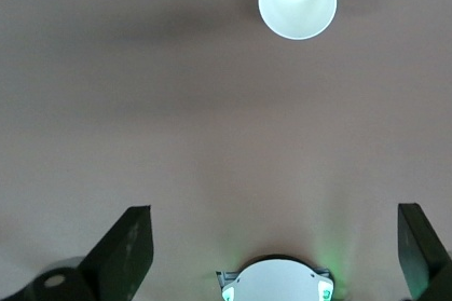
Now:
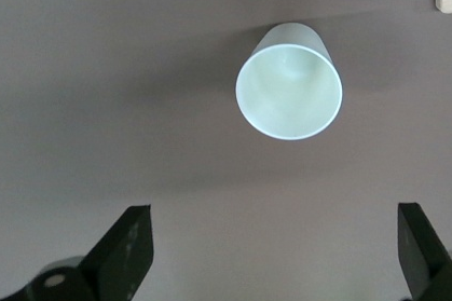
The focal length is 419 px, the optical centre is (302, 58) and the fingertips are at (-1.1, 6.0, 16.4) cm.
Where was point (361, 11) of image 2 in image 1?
out of view
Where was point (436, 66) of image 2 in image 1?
out of view
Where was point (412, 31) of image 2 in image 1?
out of view
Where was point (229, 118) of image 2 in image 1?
[244, 34]
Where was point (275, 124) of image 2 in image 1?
[284, 29]
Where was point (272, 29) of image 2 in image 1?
out of view
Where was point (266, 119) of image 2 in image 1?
[278, 25]
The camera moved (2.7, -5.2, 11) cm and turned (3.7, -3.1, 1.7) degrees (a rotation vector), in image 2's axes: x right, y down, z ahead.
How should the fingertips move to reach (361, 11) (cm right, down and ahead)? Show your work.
In image 1: out of view, so can't triangulate
Depth by eye ≈ 35.8 cm
Right of the camera = (x - centre x) · depth / focal length = (361 - 302) · 35.8 / 419 = 5.0 cm
Down from the camera = (y - centre y) · depth / focal length = (11 - 58) · 35.8 / 419 = -4.0 cm
From the fingertips = (right, down, depth) - fingertips = (5.0, -4.0, 35.8) - (-1.1, 6.0, 16.4) = (6.1, -10.0, 19.4) cm
Between the fingers? no
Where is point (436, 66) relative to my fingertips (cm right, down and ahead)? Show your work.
In image 1: out of view, so can't triangulate
Depth by eye ≈ 37.7 cm
Right of the camera = (x - centre x) · depth / focal length = (436 - 302) · 37.7 / 419 = 12.1 cm
Down from the camera = (y - centre y) · depth / focal length = (66 - 58) · 37.7 / 419 = 0.7 cm
From the fingertips = (right, down, depth) - fingertips = (12.1, 0.7, 37.7) - (-1.1, 6.0, 16.4) = (13.2, -5.3, 21.3) cm
Between the fingers? no
